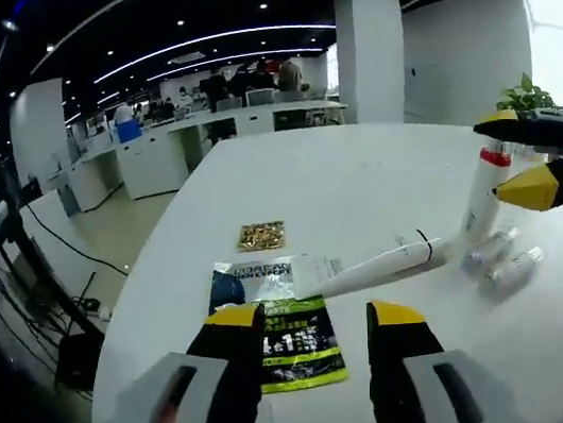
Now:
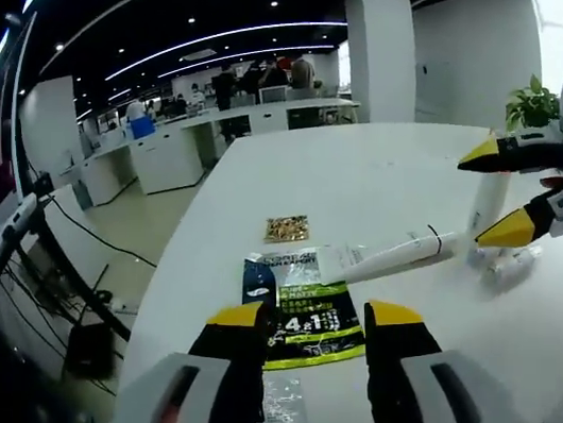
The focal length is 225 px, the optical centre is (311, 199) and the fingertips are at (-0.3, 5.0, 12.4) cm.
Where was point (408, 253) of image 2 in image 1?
[394, 262]
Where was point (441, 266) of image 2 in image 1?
[433, 273]
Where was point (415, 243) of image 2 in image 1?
[403, 251]
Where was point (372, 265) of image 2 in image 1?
[353, 276]
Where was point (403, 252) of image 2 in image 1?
[388, 260]
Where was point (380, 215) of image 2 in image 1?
[364, 219]
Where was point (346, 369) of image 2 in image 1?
[321, 395]
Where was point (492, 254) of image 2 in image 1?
[489, 260]
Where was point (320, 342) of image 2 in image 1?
[293, 366]
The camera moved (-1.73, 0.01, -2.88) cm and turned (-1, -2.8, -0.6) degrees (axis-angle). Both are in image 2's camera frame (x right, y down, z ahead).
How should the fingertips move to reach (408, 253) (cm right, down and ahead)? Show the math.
In image 1: (394, 262)
Lens distortion: small
Corrected for the turn = (394, 262) rotated by (1, 2.8, 0.6) degrees = (406, 260)
Disparity in y = 260 - 253 = 7 px, too small to triangulate
Depth by eye ≈ 24.8 cm
Right of the camera ≈ 11.7 cm
Down from the camera ≈ 6.5 cm
From the fingertips = (right, down, depth) - fingertips = (11.7, 6.5, 24.8) - (-0.3, 5.0, 12.4) = (12.0, 1.5, 12.4) cm
Between the fingers? no
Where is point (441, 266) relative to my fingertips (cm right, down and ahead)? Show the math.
In image 1: (433, 273)
Lens distortion: too large to triangulate
Depth by eye ≈ 24.1 cm
Right of the camera ≈ 16.4 cm
Down from the camera ≈ 8.4 cm
From the fingertips = (right, down, depth) - fingertips = (16.4, 8.4, 24.1) - (-0.3, 5.0, 12.4) = (16.7, 3.4, 11.7) cm
Between the fingers? no
